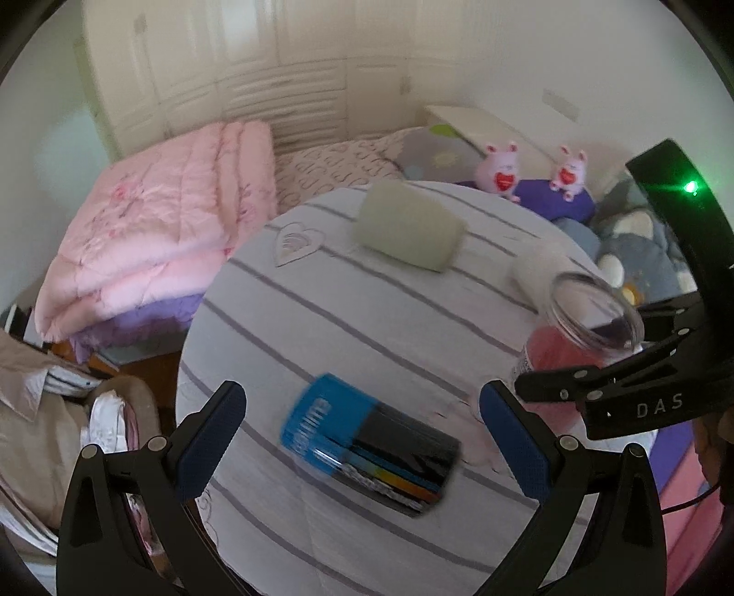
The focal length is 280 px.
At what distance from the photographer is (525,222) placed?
14.00 inches

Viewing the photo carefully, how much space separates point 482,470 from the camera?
0.609 ft

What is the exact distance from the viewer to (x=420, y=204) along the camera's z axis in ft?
0.869

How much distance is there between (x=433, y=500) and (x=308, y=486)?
0.328 feet

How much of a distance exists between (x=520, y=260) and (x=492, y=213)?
0.459ft

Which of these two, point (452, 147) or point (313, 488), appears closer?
point (313, 488)

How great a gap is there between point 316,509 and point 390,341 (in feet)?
0.525

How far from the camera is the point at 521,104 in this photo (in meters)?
1.054

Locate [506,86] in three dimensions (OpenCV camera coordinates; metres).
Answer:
(0.827, -1.219, 1.086)

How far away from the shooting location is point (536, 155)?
102.9cm

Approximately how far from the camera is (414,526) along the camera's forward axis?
0.162 m

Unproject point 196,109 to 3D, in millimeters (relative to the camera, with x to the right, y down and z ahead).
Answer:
(-1024, -1198, 1234)

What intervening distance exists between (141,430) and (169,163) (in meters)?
0.958

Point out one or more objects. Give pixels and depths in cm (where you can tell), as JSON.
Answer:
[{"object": "jar", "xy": [578, 339]}, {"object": "striped round table", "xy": [321, 321], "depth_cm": 26.6}, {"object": "pale green cup", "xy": [408, 227], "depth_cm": 26.5}, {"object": "pink quilt", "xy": [152, 248], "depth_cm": 58.7}]

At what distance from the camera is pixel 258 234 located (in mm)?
336

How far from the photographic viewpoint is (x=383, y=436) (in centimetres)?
15.5

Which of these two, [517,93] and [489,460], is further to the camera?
[517,93]

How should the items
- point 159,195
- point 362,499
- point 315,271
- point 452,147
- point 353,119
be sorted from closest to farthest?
point 362,499 < point 315,271 < point 159,195 < point 452,147 < point 353,119
